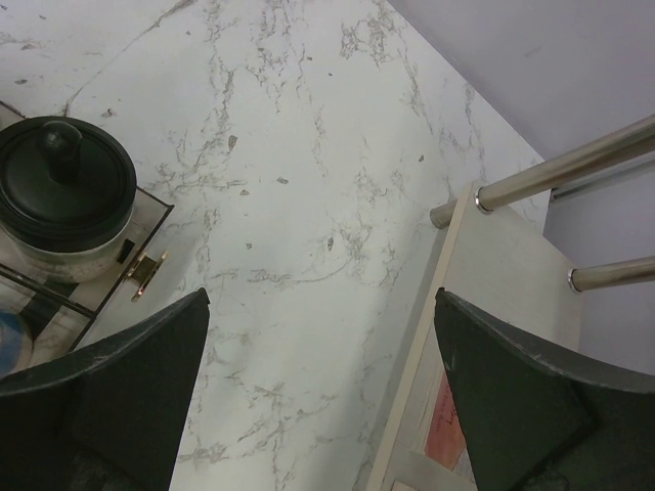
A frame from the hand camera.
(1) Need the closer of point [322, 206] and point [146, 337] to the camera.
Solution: Of point [322, 206] and point [146, 337], the one in front from the camera's view is point [146, 337].
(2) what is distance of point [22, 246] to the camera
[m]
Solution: Point [22, 246] is at a depth of 0.190 m.
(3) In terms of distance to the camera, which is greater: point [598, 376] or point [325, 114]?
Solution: When point [598, 376] and point [325, 114] are compared by camera distance, the farther is point [325, 114].
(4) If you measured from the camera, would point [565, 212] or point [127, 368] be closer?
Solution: Weighing point [565, 212] against point [127, 368] for camera distance, the nearer is point [127, 368].
